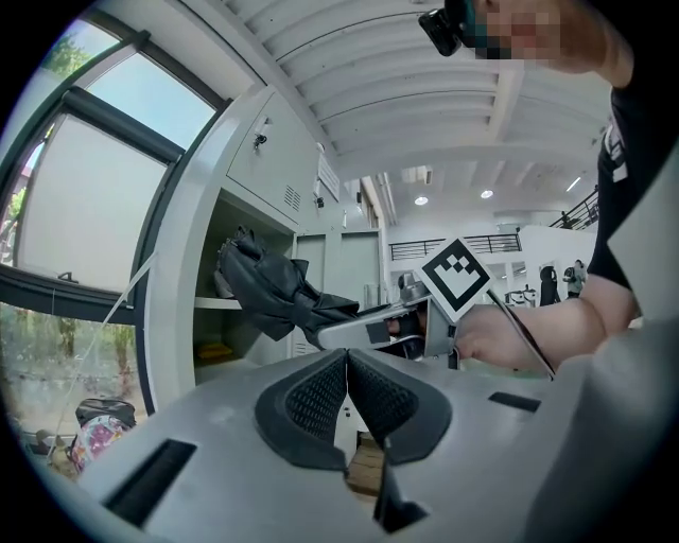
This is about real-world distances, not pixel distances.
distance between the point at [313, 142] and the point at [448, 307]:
761 mm.
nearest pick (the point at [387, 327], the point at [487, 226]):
The point at [387, 327].
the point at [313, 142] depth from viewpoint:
570 mm.
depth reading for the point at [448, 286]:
128 mm.
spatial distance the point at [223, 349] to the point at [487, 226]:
7572 mm.
